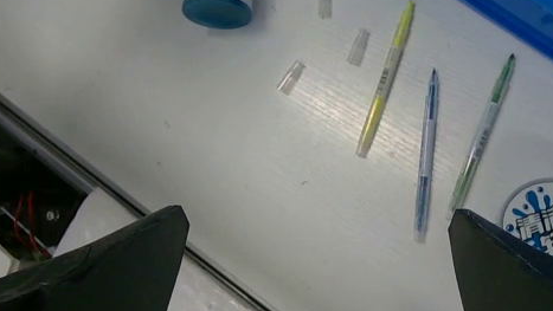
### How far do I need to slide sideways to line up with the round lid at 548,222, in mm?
right 141 mm

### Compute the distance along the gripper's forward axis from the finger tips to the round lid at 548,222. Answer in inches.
3.0 in

